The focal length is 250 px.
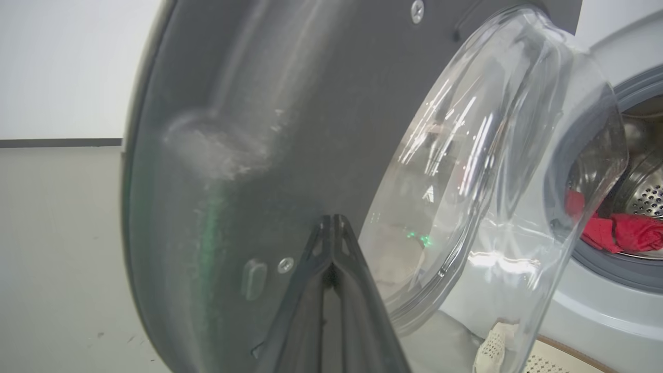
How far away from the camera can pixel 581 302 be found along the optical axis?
0.400m

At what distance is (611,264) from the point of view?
365 mm

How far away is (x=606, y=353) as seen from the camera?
38.1 centimetres

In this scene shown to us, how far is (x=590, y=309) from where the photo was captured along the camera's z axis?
0.394m

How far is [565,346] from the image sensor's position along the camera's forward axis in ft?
1.386
